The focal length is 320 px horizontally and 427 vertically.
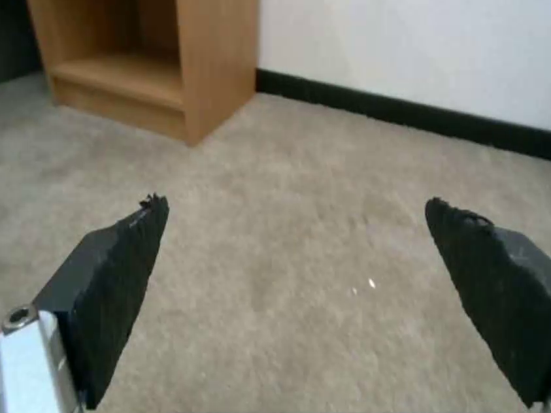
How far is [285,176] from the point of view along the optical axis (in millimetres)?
592

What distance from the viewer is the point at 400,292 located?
408mm

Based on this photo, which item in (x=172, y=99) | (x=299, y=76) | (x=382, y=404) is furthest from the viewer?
(x=299, y=76)

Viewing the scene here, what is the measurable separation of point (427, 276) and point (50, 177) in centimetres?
61.3

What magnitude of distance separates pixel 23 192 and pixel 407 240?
2.000ft

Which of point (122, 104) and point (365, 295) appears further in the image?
point (122, 104)

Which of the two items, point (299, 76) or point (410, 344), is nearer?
point (410, 344)

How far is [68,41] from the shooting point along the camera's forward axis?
0.748m

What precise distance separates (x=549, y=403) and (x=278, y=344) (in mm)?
284

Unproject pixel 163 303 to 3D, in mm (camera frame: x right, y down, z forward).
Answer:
(-133, 86, 373)

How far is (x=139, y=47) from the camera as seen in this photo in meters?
0.896

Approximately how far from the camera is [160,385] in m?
0.304

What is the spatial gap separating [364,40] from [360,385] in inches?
24.93

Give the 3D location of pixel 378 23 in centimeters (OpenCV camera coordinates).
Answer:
(23.9, -31.7, 73.5)

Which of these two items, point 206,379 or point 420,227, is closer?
point 206,379

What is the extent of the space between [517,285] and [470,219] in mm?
24

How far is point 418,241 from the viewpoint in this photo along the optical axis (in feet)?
1.579

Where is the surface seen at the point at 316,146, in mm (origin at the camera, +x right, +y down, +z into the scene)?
(87, -97, 684)

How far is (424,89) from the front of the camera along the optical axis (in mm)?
750

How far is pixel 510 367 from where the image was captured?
88 millimetres

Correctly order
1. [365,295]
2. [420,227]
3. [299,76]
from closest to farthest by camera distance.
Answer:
[365,295], [420,227], [299,76]

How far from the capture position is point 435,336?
0.363 meters

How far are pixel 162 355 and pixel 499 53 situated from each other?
0.770 m
